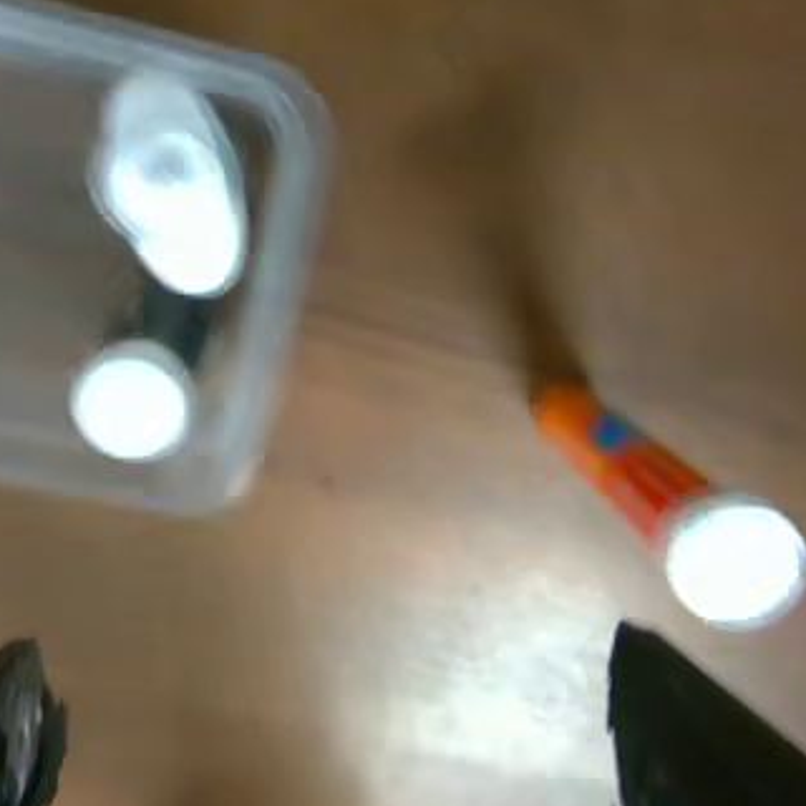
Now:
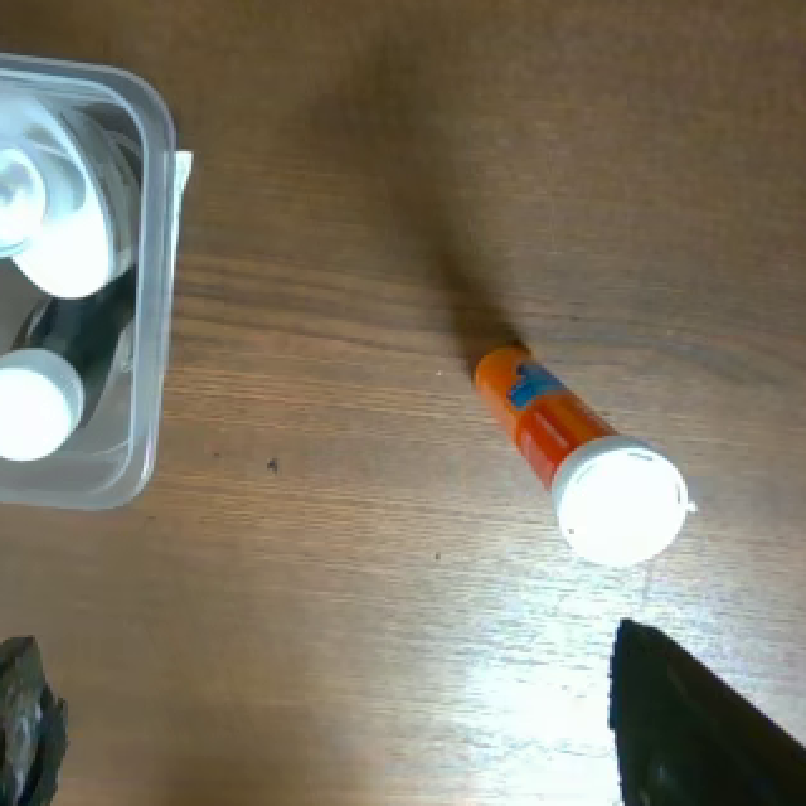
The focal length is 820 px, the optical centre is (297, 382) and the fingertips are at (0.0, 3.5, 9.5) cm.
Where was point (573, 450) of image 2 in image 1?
[675, 497]
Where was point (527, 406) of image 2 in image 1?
[615, 448]
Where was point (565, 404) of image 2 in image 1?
[657, 450]
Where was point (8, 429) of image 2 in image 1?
[119, 422]
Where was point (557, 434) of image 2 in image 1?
[656, 480]
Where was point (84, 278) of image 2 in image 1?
[209, 275]
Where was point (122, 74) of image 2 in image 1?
[283, 70]
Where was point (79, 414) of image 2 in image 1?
[190, 414]
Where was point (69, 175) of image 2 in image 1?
[213, 168]
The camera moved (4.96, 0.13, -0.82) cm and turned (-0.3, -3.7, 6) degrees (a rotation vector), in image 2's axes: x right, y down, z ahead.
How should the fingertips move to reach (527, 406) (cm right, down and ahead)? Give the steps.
Same point in image 1: (615, 448)
Lens distortion: small
With the camera's turn undone = (615, 448) rotated by (0.3, 3.7, -6) degrees = (683, 408)
Shift in x = 683 - 527 = 156 px
Pixels from centre = 683 - 297 = 386 px
Depth = (focal length * move right - pixels from centre * move ahead) / shift = (820 * 4.96 - 386 * (-0.82)) / 156 = (4067.2 - (-316.52)) / 156 = 4383.72 / 156 = 28.1 cm
Right of the camera = (x - centre x) * depth / focal length = (527 - 297) * 28.1 / 820 = 7.9 cm
Down from the camera = (y - centre y) * depth / focal length = (406 - 382) * 28.1 / 820 = 0.8 cm
Offset = (right, down, depth) - fingertips = (7.9, 0.8, 28.1) - (0.0, 3.5, 9.5) = (7.9, -2.7, 18.6) cm
Between the fingers? no
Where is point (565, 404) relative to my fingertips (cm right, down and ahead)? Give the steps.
Same point in image 1: (657, 450)
Lens distortion: small
With the camera's turn undone = (657, 450) rotated by (0.3, 3.7, -6) degrees = (727, 406)
Shift in x = 727 - 565 = 162 px
Pixels from centre = 727 - 297 = 430 px
Depth = (focal length * move right - pixels from centre * move ahead) / shift = (820 * 4.96 - 430 * (-0.82)) / 162 = (4067.2 - (-352.6)) / 162 = 4419.8 / 162 = 27.3 cm
Right of the camera = (x - centre x) * depth / focal length = (565 - 297) * 27.3 / 820 = 8.9 cm
Down from the camera = (y - centre y) * depth / focal length = (404 - 382) * 27.3 / 820 = 0.7 cm
Offset = (right, down, depth) - fingertips = (8.9, 0.7, 27.3) - (0.0, 3.5, 9.5) = (8.9, -2.8, 17.8) cm
Between the fingers? no
